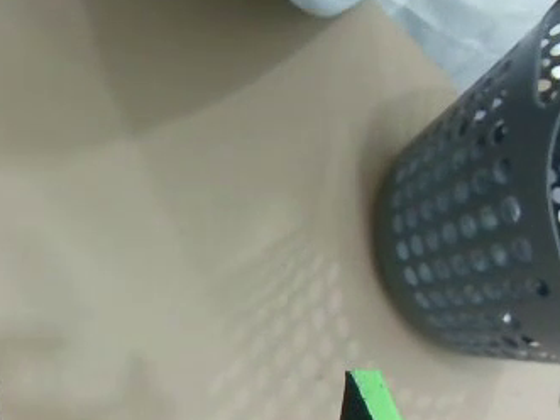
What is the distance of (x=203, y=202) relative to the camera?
1.432ft

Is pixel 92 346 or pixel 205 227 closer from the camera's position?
pixel 92 346

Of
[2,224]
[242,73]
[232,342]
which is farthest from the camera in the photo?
[242,73]

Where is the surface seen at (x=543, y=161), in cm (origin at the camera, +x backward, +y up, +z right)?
(-30.7, 2.5, 14.1)

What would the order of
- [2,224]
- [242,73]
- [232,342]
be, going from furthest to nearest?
[242,73] → [232,342] → [2,224]

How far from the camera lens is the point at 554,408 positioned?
1.772ft

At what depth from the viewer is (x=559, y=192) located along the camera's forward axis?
0.499 metres

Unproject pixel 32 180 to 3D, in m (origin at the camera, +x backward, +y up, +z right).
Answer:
(-0.388, 0.020, -0.165)

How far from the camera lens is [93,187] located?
405 mm

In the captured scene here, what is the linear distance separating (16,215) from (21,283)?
46 millimetres

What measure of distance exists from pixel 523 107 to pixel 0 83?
0.342 meters

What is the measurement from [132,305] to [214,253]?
2.73 inches

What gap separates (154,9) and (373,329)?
0.303m

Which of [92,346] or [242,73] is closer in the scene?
[92,346]

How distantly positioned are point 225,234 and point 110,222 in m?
0.083

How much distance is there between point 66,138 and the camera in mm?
405

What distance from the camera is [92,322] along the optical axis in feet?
1.257

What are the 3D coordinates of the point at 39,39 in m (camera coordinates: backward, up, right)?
(-0.413, 0.126, -0.173)

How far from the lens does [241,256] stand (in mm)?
439

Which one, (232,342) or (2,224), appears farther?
(232,342)

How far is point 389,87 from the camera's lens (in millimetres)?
537

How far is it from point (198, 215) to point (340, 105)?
0.529ft

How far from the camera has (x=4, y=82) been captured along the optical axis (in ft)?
1.295
